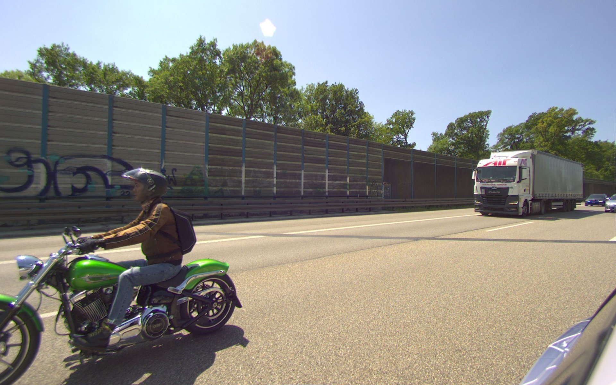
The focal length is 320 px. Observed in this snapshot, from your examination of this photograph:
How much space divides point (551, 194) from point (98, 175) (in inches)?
1036

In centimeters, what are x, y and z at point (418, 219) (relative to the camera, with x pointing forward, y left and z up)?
(1620, -585, -152)

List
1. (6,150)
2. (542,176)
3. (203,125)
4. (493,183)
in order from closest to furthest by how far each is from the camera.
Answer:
(6,150)
(203,125)
(493,183)
(542,176)

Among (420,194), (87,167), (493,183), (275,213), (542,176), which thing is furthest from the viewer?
(420,194)

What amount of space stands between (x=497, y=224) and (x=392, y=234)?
6.79m

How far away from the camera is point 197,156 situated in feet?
49.1

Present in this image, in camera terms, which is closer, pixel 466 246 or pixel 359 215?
pixel 466 246

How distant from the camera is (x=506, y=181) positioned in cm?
1854

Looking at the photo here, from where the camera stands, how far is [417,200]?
88.3 feet

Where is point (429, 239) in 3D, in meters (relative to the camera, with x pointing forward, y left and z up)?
(9.80, -3.87, -1.51)

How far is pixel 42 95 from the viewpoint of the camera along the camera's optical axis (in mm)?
11404

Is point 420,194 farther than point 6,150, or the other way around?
point 420,194

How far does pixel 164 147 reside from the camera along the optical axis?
1405 cm

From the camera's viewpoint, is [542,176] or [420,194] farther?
[420,194]

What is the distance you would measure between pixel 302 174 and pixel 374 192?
22.4 ft

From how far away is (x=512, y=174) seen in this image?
66.2ft

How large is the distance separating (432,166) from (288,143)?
16.1 m

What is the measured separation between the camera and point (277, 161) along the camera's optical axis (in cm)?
1791

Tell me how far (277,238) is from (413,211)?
52.1 feet

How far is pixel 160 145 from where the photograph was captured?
45.7 ft

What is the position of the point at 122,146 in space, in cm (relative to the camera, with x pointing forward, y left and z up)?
(1300, 742, 165)

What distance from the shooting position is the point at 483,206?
64.0 ft

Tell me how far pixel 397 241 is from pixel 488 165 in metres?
13.6
